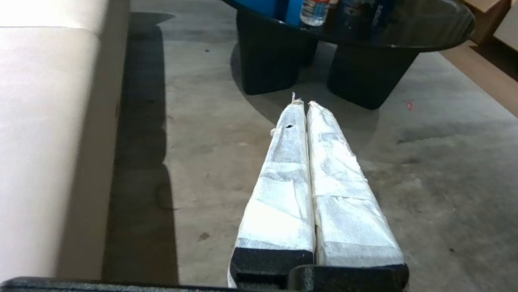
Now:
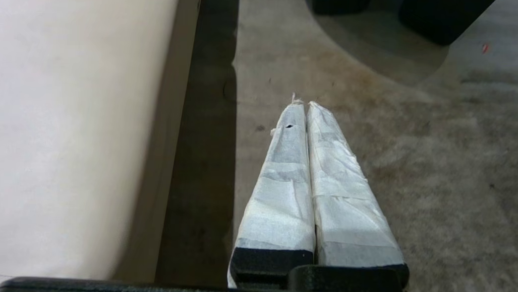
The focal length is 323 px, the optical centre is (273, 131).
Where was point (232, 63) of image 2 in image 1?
[164, 162]
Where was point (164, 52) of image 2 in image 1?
[62, 216]
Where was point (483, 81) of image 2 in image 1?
[416, 138]
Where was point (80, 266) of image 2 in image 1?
out of view
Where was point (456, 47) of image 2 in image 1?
[385, 109]
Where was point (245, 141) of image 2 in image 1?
[188, 257]
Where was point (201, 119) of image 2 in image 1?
[133, 239]
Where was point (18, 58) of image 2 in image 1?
out of view
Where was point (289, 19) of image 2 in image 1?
[221, 103]
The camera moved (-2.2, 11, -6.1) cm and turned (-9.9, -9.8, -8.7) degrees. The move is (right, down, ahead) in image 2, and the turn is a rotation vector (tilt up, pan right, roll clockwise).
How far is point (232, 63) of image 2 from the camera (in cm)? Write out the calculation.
Same point in image 1: (164, 162)
Lens distortion: small
Without the rotation = (164, 162) rotated by (9.9, 9.8, 8.7) degrees = (223, 94)
Parallax in y = 94 - 63 = 31 px
Pixels from centre = 94 - 131 = -37 px
Depth = (focal length * move down - pixels from centre * move ahead) / parallax = (323 * 11 - (-37) * (-6.1)) / 31 = (3553 - 225.7) / 31 = 3327.3 / 31 = 107.3 cm
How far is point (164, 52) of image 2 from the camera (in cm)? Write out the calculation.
Same point in image 1: (62, 216)
Lens distortion: small
Without the rotation = (62, 216) rotated by (9.9, 9.8, 8.7) degrees = (132, 128)
Parallax in y = 128 - 52 = 76 px
Pixels from centre = 128 - 131 = -3 px
Depth = (focal length * move down - pixels from centre * move ahead) / parallax = (323 * 11 - (-3) * (-6.1)) / 76 = (3553 - 18.3) / 76 = 3534.7 / 76 = 46.5 cm
